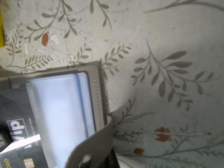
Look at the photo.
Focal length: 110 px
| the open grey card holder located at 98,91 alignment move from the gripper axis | Left 0.7 cm; up 4.8 cm. |
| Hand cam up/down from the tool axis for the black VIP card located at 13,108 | Up. |
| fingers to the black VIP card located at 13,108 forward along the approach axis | 2.1 cm. |
